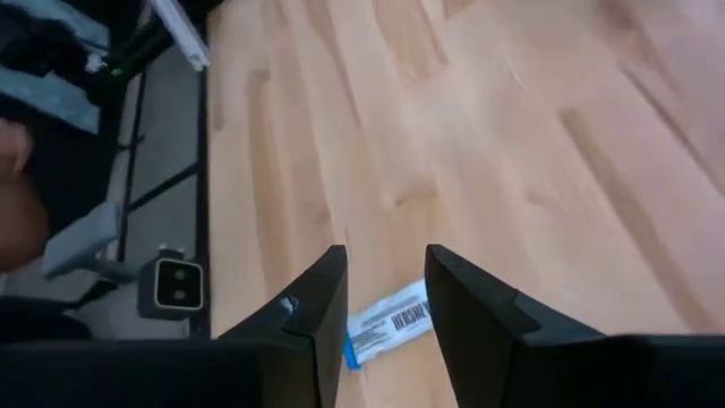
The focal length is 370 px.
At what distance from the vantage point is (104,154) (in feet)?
8.33

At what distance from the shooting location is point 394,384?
22.9 cm

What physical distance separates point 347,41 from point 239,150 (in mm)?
157

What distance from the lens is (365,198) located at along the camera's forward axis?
0.942 ft

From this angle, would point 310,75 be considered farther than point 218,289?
Yes

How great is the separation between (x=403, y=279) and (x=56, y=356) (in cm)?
22.6

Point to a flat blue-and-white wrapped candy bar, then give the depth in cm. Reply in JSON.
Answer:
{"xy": [385, 323], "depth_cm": 23.0}

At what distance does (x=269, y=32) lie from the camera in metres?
0.44

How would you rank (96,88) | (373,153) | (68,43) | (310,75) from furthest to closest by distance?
(96,88), (68,43), (310,75), (373,153)

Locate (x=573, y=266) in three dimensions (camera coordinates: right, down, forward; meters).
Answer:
(0.117, 0.035, 0.201)

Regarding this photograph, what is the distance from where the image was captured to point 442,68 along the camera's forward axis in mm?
292

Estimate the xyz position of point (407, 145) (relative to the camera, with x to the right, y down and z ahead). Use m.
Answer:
(0.035, -0.044, 0.284)

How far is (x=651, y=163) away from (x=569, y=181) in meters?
0.04

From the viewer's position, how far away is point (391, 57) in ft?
1.07

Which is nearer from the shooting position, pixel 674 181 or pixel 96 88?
pixel 674 181

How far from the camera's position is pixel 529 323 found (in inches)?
2.48

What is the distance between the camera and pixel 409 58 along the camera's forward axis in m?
0.31

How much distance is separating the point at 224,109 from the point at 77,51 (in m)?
0.35
